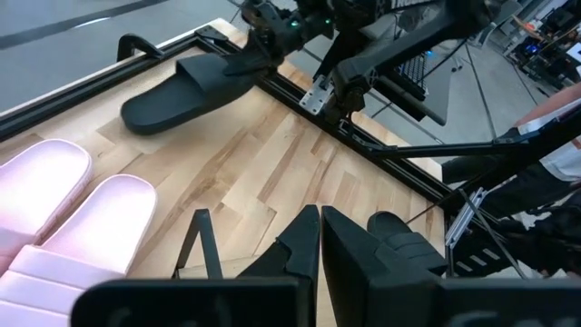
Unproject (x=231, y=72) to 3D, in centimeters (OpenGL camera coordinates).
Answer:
(-10.1, 15.3, -47.9)

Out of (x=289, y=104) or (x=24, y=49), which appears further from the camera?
(x=24, y=49)

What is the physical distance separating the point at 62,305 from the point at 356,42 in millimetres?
885

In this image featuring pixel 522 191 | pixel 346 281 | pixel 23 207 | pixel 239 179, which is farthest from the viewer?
pixel 522 191

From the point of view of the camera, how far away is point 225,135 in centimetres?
56.4

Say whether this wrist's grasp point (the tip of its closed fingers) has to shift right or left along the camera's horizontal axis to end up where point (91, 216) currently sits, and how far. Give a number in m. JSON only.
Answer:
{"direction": "left", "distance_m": 0.254}

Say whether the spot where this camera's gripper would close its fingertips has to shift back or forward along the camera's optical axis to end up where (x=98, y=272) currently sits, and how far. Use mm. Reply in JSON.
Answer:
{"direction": "forward", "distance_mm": 182}

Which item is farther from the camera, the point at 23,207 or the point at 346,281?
the point at 23,207

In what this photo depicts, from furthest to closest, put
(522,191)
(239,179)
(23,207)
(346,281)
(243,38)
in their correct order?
(522,191) → (243,38) → (239,179) → (23,207) → (346,281)

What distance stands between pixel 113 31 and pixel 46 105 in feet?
5.791

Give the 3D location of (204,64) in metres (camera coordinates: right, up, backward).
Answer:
(-0.145, 0.166, -0.480)

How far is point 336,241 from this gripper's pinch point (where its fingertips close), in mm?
30

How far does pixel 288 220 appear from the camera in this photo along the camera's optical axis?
51.0 cm

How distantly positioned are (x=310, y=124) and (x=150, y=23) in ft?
6.221

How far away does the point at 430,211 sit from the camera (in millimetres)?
706

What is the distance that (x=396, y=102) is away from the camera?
90.8 centimetres

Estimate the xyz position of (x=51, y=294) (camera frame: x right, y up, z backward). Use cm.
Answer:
(-22.6, -12.0, -27.1)

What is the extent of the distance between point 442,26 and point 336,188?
1.193 ft

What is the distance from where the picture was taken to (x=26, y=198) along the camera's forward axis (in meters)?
0.334

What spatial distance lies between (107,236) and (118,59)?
39.9 centimetres

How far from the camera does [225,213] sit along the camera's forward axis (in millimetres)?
464

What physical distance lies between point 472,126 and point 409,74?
108.25 inches

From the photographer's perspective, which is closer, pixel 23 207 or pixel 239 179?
pixel 23 207

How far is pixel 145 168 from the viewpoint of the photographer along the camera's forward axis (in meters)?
0.450

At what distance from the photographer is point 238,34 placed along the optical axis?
0.774m

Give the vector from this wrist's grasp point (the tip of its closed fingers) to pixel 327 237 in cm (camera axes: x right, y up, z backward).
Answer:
(0.0, -0.2, 2.2)

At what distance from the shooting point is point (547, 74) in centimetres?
458.8
